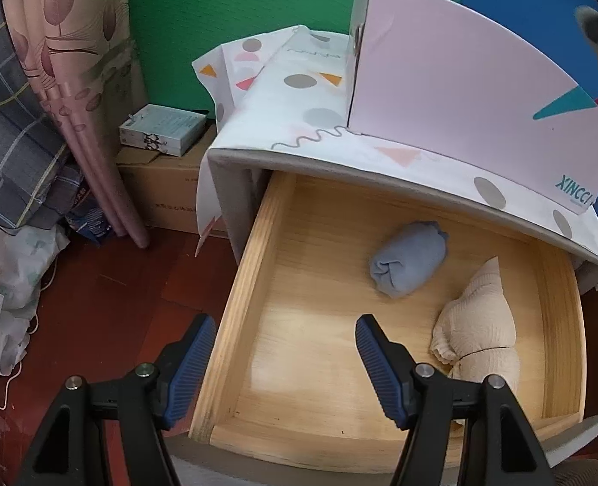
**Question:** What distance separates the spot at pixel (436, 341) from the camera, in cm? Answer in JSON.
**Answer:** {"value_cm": 22.0}

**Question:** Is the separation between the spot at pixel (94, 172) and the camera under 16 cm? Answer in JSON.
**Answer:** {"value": false}

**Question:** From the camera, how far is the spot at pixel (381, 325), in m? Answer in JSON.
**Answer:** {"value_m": 0.242}

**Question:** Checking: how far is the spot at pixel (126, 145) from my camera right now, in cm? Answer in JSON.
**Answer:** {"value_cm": 49.0}

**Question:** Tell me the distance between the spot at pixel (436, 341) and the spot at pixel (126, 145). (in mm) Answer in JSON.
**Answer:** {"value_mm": 682}

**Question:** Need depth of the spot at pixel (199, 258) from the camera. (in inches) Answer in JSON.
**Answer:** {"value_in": 23.9}

